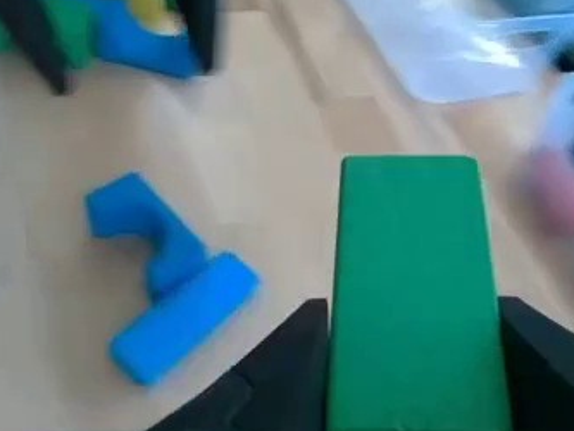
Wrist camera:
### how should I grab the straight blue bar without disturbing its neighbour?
Close the jaws across its narrow width near the free lower end, then lift straight up.

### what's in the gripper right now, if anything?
a green rectangular block

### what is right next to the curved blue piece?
a straight blue block

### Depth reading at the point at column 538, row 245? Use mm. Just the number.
354

